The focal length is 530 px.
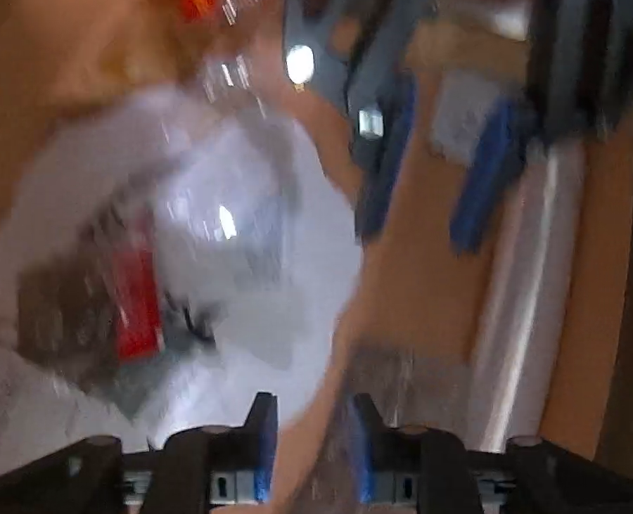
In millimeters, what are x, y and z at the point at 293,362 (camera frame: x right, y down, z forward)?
(-10, 44, 216)

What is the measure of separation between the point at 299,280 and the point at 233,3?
163 mm

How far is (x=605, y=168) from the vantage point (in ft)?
0.692

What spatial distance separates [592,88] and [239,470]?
13.4 centimetres

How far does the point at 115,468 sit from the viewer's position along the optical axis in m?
0.084

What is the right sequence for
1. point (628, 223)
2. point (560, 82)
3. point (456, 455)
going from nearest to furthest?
point (456, 455), point (560, 82), point (628, 223)

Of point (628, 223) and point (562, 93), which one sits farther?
point (628, 223)

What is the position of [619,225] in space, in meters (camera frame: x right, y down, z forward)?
(0.131, -0.015, 0.197)

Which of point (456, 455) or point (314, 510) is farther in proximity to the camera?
point (314, 510)

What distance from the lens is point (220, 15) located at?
26.5cm

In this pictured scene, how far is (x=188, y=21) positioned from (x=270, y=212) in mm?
128

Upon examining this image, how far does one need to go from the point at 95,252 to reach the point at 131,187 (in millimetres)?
36

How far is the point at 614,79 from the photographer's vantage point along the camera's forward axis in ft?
0.403

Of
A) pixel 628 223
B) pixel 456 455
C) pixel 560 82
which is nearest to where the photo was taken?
pixel 456 455

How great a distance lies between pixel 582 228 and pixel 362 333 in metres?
0.111

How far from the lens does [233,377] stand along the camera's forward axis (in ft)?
0.700

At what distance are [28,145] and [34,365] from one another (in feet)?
0.349

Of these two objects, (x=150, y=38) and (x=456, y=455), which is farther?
(x=150, y=38)

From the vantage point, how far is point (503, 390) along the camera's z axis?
199mm

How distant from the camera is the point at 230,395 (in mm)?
211

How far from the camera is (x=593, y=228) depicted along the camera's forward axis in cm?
20.9

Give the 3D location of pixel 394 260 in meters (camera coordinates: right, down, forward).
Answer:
(0.034, 0.001, 0.229)

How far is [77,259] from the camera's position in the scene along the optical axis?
0.227m
